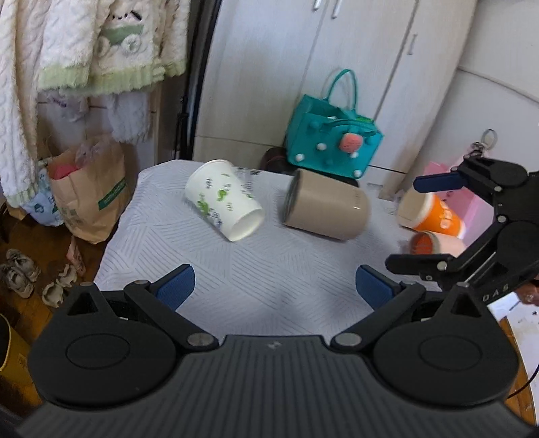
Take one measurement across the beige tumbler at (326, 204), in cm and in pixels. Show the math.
Physical size ≈ 7.9 cm
Edges: (319, 235), (333, 177)
Size in the image = √((333 − 319)² + (235 − 177)²) = 60 px
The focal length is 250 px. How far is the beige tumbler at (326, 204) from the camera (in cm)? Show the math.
Depth = focal length × physical size ÷ size in the image = 250 × 7.9 ÷ 60 = 32.9 cm
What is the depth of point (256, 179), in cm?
40.4
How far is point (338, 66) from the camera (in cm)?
79.3
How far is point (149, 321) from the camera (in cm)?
7.0
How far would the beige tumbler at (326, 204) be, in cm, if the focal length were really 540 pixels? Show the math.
Depth = focal length × physical size ÷ size in the image = 540 × 7.9 ÷ 60 = 71.1 cm
